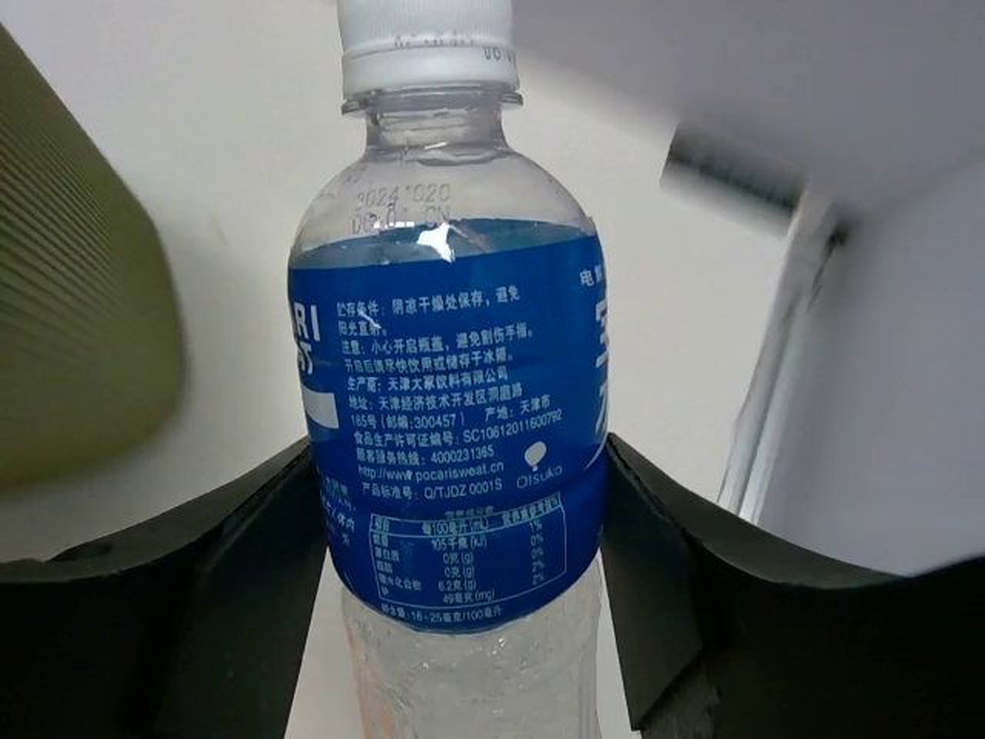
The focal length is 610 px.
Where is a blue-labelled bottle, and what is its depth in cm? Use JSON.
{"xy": [447, 277], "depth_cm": 8.8}
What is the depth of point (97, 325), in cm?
25.8
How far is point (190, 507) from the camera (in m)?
0.093
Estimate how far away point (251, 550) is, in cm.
9.2
